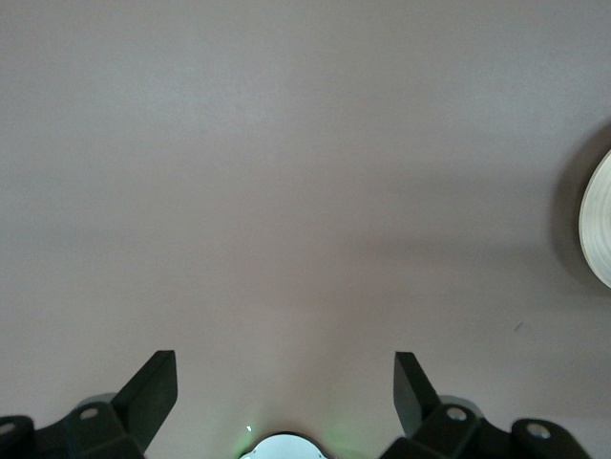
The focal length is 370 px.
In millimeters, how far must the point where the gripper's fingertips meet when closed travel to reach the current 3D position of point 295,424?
606

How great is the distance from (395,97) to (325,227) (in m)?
0.220

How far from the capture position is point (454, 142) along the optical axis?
547mm

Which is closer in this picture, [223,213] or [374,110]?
[374,110]

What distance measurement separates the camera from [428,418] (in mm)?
108

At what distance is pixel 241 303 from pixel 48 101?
1.426 ft

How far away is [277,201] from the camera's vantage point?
0.583 m

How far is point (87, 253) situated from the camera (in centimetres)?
62.5

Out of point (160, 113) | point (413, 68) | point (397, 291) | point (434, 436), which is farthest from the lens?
point (397, 291)

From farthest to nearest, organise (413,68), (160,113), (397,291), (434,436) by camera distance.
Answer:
(397,291)
(160,113)
(413,68)
(434,436)

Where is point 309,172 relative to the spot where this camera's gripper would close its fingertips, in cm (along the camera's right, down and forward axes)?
(1.2, -15.6, 40.5)

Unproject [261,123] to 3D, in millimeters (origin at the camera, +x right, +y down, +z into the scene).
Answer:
(-71, -164, 554)

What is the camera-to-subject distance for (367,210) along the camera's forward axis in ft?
1.902

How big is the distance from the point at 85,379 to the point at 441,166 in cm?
73.8

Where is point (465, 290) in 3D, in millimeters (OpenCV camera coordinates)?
(258, 93, 607)

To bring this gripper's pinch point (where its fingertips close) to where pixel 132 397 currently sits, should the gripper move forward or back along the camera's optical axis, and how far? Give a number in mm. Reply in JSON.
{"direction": "back", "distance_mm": 49}

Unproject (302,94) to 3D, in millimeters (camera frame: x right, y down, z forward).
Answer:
(-9, -203, 540)

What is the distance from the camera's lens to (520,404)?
657 mm

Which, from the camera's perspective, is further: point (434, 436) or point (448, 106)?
point (448, 106)

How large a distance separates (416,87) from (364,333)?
40.0 centimetres

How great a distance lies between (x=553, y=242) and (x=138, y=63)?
0.690 metres

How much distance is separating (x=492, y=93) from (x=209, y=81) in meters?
0.410

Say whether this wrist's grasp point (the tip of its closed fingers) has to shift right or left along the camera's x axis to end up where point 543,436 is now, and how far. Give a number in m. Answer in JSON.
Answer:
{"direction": "right", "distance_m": 0.070}

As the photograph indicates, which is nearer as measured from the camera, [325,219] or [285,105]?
[285,105]

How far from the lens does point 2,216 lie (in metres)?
0.615

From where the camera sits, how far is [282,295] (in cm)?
62.5

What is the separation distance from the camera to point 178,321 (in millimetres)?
649
